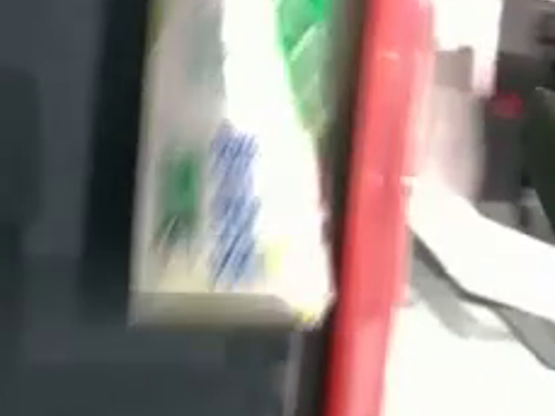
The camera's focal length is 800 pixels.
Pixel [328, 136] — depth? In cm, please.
21.4 cm
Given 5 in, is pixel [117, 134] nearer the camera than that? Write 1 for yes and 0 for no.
0
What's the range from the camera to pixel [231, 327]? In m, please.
0.209 m
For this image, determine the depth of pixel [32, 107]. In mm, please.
202 mm
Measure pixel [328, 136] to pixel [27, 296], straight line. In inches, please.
3.5 in
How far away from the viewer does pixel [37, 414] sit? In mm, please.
204 mm
